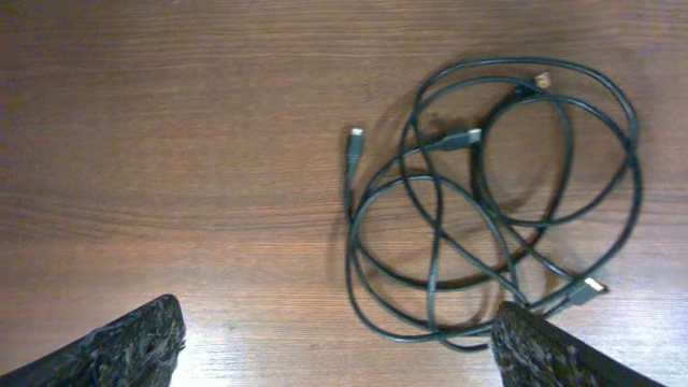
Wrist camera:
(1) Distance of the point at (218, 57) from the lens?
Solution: It's 34.4 cm away.
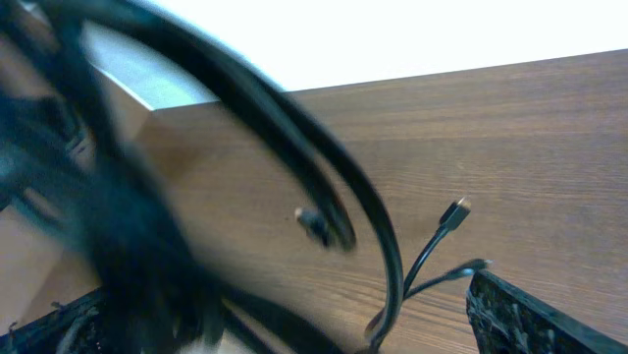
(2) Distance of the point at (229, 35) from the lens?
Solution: It's 64.7 cm away.
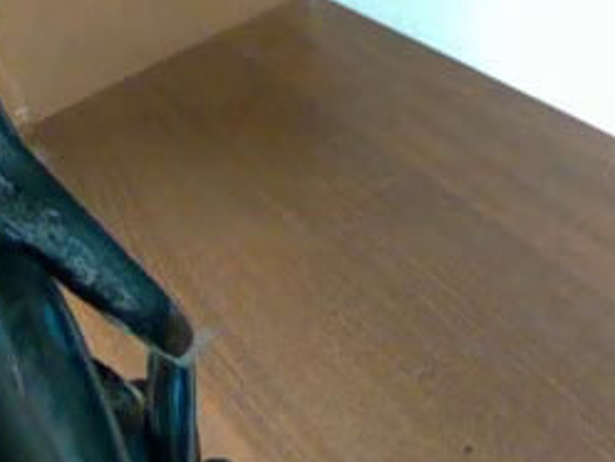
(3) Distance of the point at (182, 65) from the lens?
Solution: It's 99.1 cm away.
